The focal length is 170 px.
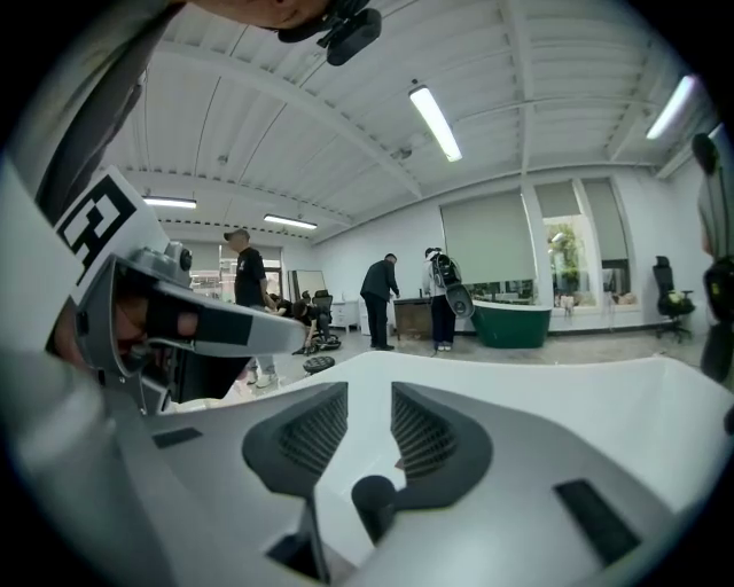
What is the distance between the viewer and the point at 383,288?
243.8cm

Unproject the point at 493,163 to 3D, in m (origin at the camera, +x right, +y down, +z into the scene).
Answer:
(2.122, -2.240, 2.136)

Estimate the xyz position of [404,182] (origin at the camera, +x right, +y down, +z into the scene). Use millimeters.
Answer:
(594, -1869, 2559)

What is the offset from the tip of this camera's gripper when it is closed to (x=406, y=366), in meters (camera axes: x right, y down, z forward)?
(0.194, 0.296, 0.701)

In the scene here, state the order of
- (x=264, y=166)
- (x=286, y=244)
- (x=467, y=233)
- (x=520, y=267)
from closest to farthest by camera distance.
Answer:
(x=264, y=166), (x=520, y=267), (x=467, y=233), (x=286, y=244)

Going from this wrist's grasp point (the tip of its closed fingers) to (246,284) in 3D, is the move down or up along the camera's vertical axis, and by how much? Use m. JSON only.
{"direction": "up", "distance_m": 0.160}

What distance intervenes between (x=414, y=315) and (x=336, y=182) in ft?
8.990

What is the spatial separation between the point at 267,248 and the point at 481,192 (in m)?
5.399

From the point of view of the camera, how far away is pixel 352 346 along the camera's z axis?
297.3 cm

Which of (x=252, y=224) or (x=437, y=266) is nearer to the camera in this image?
(x=437, y=266)

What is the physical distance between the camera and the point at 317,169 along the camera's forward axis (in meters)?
2.290

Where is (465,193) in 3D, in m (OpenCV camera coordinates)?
(1.845, -1.955, 2.790)

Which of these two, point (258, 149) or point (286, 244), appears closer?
point (258, 149)

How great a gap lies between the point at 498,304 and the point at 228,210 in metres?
5.306

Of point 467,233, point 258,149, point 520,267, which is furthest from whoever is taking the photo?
point 467,233

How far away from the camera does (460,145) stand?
73.32 inches

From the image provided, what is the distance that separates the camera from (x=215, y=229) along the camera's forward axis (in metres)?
3.319

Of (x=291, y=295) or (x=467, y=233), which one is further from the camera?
(x=291, y=295)

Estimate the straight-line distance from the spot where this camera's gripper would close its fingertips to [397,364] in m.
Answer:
0.810

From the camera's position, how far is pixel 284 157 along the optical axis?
191.6 centimetres

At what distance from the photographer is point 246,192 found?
2.303 meters

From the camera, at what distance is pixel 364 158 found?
219.6 centimetres

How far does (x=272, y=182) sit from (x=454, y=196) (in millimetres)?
3331

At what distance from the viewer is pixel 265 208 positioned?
3137 mm

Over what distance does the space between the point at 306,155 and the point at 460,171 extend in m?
2.546

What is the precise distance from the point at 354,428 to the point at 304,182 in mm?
3332

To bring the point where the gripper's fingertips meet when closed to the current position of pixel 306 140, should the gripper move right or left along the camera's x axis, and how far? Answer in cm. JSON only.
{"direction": "left", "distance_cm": 77.5}
